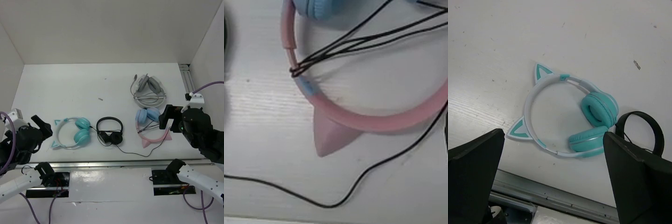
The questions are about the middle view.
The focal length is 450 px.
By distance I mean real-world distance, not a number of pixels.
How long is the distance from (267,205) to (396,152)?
137mm

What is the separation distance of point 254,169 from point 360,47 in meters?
0.163

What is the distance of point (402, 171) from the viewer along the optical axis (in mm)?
432

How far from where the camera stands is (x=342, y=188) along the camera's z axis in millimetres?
441

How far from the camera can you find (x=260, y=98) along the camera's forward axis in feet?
1.516

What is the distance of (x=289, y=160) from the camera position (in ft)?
1.484

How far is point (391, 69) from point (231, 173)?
0.631 feet

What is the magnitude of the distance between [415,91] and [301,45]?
125mm

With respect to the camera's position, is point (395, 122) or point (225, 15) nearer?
point (395, 122)

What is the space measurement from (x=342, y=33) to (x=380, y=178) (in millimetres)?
146

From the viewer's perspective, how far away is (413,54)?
0.436m

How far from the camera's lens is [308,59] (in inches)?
17.55

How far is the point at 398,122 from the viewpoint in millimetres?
416

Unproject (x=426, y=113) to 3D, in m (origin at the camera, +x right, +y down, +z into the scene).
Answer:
(0.082, 0.000, 0.409)

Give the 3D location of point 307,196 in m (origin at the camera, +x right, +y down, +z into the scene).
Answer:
(-0.028, 0.080, 0.447)

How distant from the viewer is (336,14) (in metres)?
0.451

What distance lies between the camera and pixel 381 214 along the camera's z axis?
43.3 centimetres

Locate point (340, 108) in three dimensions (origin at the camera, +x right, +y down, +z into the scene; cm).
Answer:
(0.4, -0.4, 44.0)

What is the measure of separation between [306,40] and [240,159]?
13.9cm
